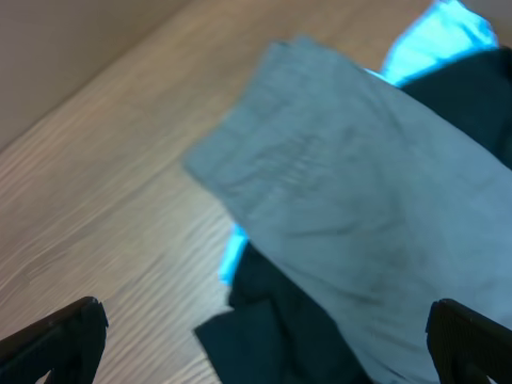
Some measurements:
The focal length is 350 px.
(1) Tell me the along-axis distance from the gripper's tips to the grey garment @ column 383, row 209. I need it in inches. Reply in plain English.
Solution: To be level with the grey garment, the gripper must still advance 11.0 inches.
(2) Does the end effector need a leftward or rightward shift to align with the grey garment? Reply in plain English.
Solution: Relative to the end effector, the grey garment falls on the right.
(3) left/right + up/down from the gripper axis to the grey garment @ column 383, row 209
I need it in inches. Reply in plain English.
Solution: Aligning the claw with the grey garment @ column 383, row 209 in gripper coordinates takes 5.2 inches to the right and 4.4 inches down.
